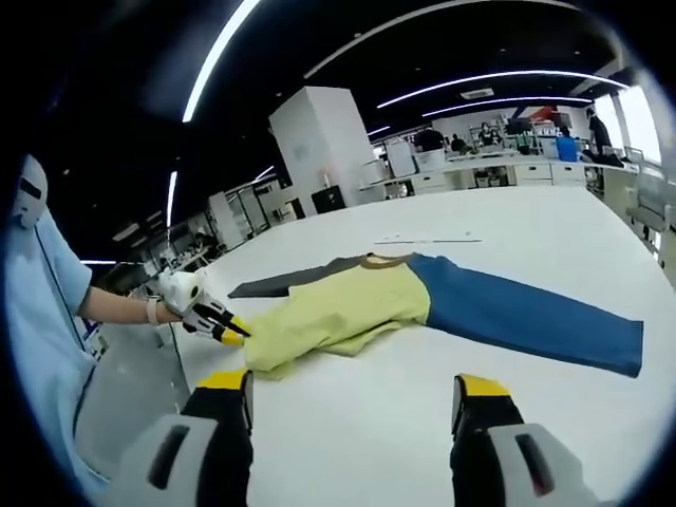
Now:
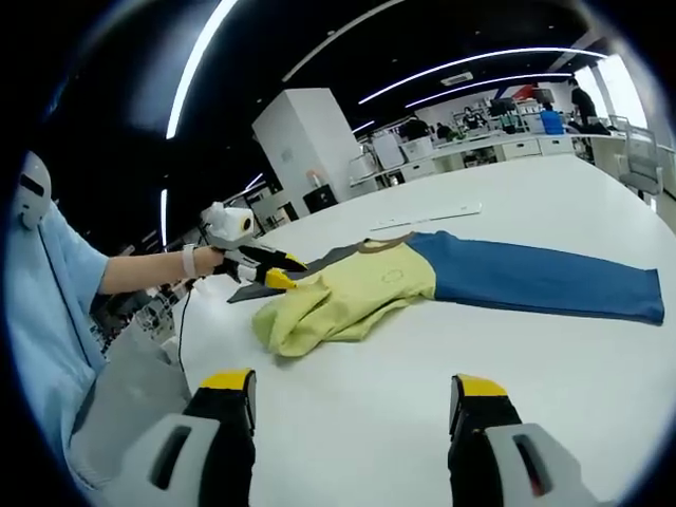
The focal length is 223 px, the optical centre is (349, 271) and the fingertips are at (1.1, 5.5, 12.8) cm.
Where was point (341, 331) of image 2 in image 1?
[335, 344]
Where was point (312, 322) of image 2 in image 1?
[308, 331]
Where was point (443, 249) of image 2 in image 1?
[441, 276]
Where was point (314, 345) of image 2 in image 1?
[308, 352]
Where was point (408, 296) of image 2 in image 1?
[402, 319]
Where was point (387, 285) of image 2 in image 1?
[383, 305]
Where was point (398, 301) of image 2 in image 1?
[392, 323]
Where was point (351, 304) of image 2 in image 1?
[347, 319]
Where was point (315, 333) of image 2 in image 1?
[310, 341]
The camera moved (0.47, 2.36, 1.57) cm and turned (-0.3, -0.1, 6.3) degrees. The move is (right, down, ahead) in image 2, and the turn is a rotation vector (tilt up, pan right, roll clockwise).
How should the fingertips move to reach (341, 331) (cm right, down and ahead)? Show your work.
In image 1: (335, 344)
Lens distortion: too large to triangulate
Estimated depth: about 26.7 cm
Right of the camera: about -1.1 cm
Down from the camera: about 7.4 cm
From the fingertips = (right, down, depth) - fingertips = (-1.1, 7.4, 26.7) - (1.1, 5.5, 12.8) = (-2.2, 1.9, 13.9) cm
Would the fingertips close on that exact spot? no
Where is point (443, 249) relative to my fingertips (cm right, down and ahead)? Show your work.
In image 1: (441, 276)
Lens distortion: small
Corrected for the turn = (441, 276) rotated by (0.3, 0.1, -6.3) degrees = (441, 265)
Shift in y = 265 - 249 = 16 px
Pixels from centre = 265 - 271 = -6 px
Depth = (focal length * move down - pixels from centre * move ahead) / shift = (223 * 2.36 - (-6) * 1.57) / 16 = (526.28 - (-9.42)) / 16 = 535.7 / 16 = 33.5 cm
Right of the camera: about 14.9 cm
Down from the camera: about -3.5 cm
From the fingertips = (right, down, depth) - fingertips = (14.9, -3.5, 33.5) - (1.1, 5.5, 12.8) = (13.8, -9.0, 20.7) cm
Would the fingertips close on that exact spot? no
